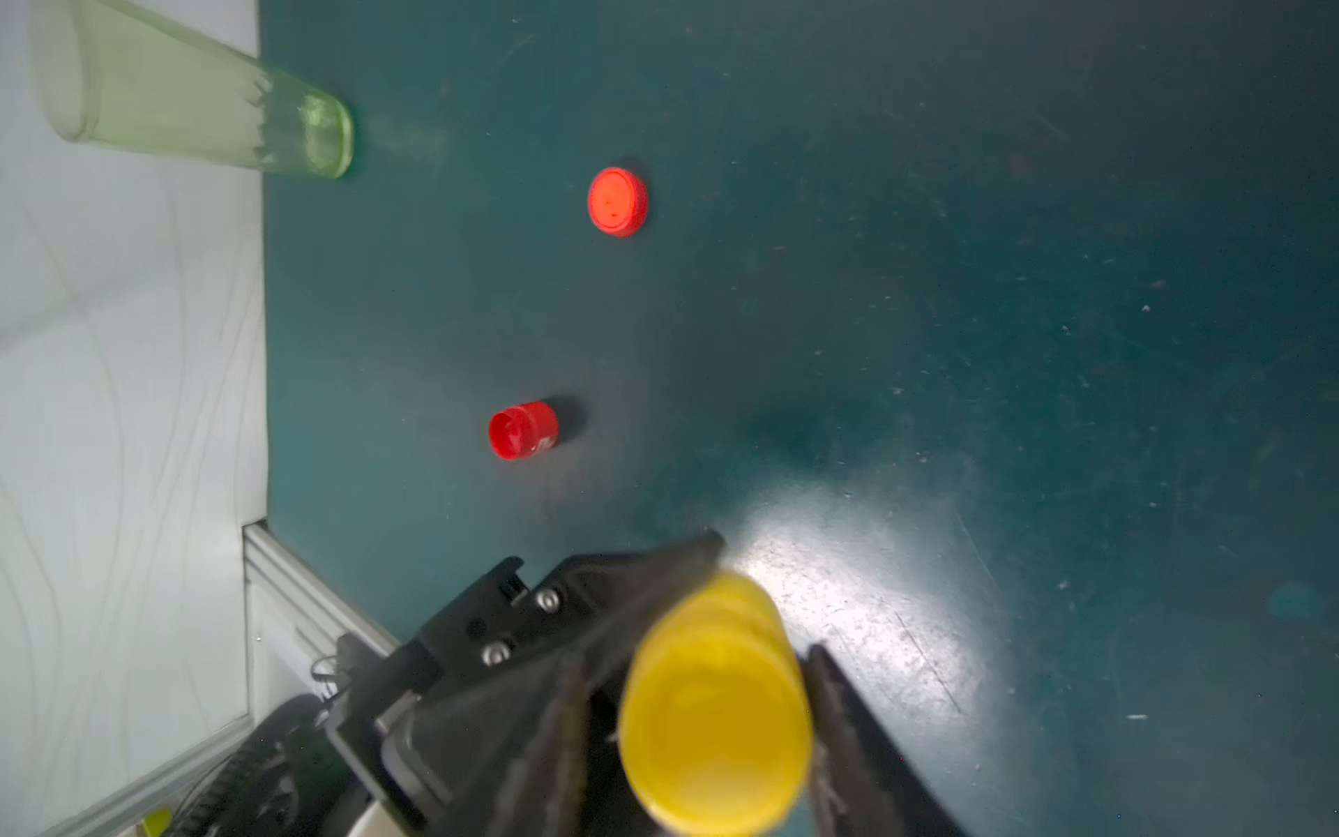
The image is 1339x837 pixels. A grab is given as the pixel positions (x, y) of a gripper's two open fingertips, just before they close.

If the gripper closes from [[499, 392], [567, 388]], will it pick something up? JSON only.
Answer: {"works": false, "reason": "slips"}

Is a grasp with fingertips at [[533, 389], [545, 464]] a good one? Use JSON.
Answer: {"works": true}

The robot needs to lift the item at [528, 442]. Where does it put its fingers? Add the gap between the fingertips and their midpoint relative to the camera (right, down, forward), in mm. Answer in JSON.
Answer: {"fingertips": [[528, 388], [546, 466]], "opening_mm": 52, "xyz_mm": [-99, 12, 323]}

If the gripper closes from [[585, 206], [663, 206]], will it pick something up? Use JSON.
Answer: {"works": true}

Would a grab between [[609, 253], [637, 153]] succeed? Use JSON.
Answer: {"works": true}

